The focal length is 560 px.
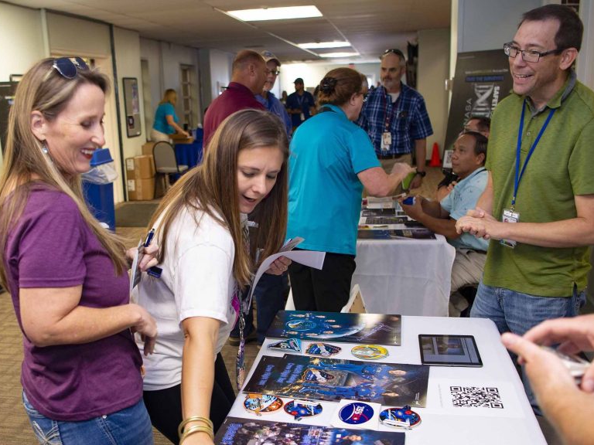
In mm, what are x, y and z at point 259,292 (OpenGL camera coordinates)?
(-217, -409, -3257)

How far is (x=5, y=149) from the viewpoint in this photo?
1244 mm

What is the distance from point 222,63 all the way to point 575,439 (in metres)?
15.1

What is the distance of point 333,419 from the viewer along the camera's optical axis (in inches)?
48.5

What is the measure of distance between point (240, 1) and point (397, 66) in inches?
111

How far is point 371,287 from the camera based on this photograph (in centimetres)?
320

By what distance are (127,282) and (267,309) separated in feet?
6.69

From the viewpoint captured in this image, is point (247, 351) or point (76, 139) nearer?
point (76, 139)

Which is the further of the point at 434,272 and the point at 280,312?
the point at 434,272

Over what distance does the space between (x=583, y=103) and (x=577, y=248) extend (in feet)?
1.52

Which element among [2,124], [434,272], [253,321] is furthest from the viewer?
[2,124]

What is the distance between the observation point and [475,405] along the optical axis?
127 cm

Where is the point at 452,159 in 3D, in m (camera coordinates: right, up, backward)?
(0.93, 0.38, -3.28)

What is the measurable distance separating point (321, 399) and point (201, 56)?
13.3m

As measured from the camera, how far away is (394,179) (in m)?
2.64

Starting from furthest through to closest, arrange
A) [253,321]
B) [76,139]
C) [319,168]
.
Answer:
[253,321]
[319,168]
[76,139]

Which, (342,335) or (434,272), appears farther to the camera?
(434,272)

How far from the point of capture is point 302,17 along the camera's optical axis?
8.26 m

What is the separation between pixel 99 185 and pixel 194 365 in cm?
551

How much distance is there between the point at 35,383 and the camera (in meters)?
1.24

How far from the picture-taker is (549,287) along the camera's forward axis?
1.77 meters

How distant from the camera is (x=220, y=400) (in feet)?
5.14

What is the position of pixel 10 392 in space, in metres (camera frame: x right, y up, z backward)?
(-1.56, -0.92, -3.11)
